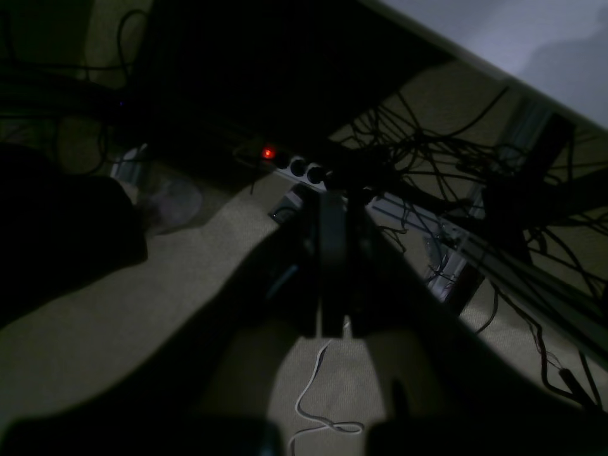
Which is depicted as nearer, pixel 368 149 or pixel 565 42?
pixel 565 42

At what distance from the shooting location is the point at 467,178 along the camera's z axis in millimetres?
789

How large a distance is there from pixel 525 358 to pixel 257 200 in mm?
878

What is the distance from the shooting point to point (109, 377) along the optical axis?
3.435 feet

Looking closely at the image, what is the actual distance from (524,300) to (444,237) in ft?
1.01

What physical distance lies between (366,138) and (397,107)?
99mm

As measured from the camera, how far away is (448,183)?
2.625 feet

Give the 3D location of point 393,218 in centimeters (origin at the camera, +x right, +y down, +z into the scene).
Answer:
(21.9, -2.4, 82.2)

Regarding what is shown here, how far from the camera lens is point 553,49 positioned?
116mm

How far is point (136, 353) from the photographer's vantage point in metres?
1.02

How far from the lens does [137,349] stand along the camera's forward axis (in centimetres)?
102.0

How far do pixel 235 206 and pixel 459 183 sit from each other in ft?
1.83

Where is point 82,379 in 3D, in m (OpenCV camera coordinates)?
(-0.655, 0.449, 1.057)

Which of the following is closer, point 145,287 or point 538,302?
point 538,302

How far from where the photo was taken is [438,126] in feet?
2.55

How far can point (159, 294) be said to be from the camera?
0.98m

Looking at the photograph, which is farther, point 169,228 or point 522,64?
point 169,228

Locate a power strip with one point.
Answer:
(299, 168)
